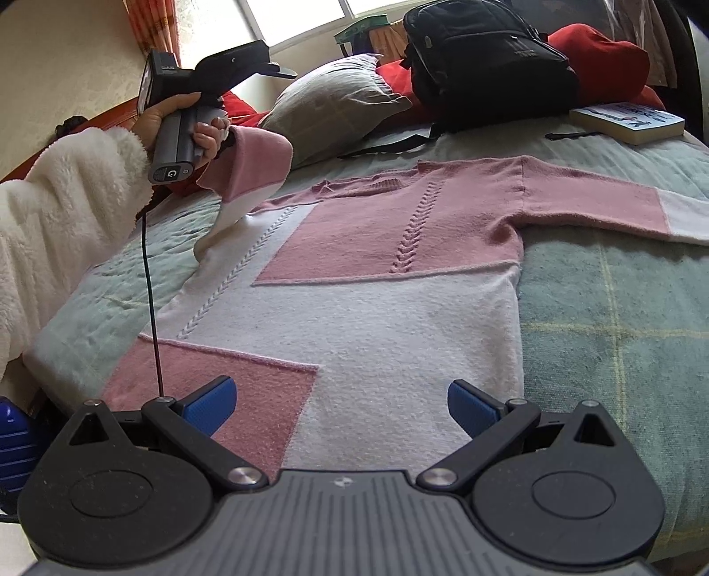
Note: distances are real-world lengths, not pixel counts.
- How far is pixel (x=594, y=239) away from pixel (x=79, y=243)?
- Roughly 462 mm
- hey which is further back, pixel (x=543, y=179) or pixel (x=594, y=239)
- Pixel (x=543, y=179)
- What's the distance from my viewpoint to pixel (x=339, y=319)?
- Roughly 283 mm
